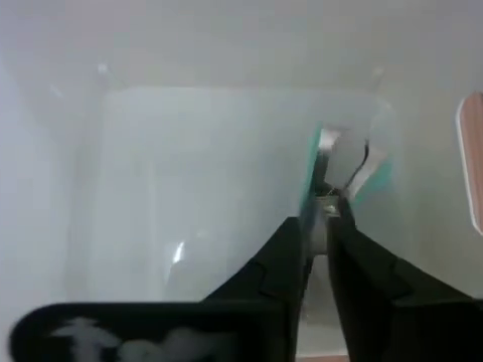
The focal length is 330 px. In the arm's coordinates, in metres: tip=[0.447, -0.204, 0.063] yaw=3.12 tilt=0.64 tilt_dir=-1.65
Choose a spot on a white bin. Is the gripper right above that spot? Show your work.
White bin: at (221, 142)
Going straight down, the gripper lands at: (305, 251)
Error right in the image ~ -0.045 m
Error up in the image ~ 0.058 m
Image right, in the arm's axes = (cos(yaw), sin(yaw)) = (cos(3.12), sin(3.12)) = (-1.000, 0.022)
Image up, in the arm's axes = (-sin(yaw), cos(yaw)) = (-0.022, -1.000)
Move = error right * image right + error up * image up = -0.045 * (-1.000, 0.022) + 0.058 * (-0.022, -1.000) = (0.044, -0.059) m
Target = tip + move = (0.447, -0.204) + (0.044, -0.059) = (0.491, -0.263) m
Distance to move = sqrt(0.044**2 + (-0.059)**2) = 0.074 m
Lined up (within 0.02 m)? 0.074 >= 0.02, so no
